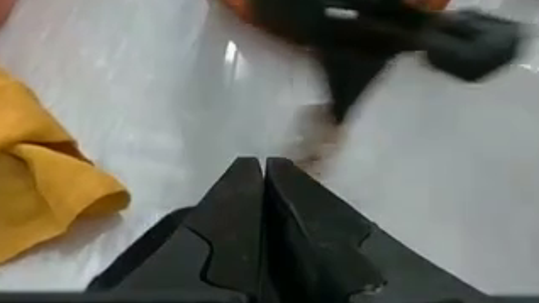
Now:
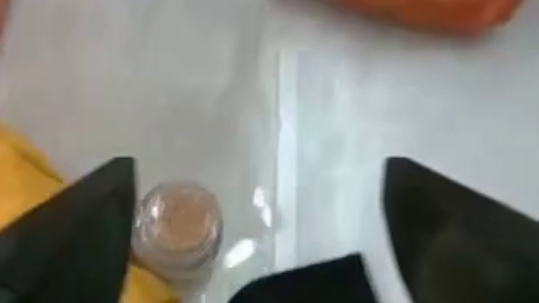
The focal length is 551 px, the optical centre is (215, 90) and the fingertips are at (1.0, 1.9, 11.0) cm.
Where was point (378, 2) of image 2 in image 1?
[295, 33]
